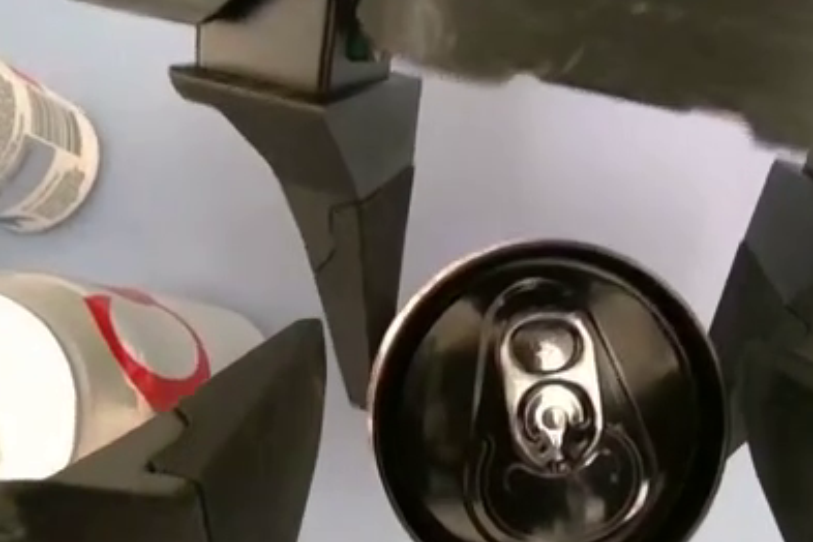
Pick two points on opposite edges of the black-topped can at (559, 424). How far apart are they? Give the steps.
True span ≈ 7.2 cm
Edge pixels: (371, 424), (727, 424)
Span in pixels = 727 − 371 = 356 px
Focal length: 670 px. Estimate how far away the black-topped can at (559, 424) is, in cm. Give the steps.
Depth = focal length × true span / span in pixels = 670 × 7.2 / 356 = 13.6 cm
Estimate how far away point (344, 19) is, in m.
0.104
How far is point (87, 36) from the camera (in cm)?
28.4
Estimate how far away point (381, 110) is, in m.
0.125
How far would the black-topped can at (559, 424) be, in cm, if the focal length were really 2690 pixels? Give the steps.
Depth = focal length × true span / span in pixels = 2690 × 7.2 / 356 = 54.4 cm
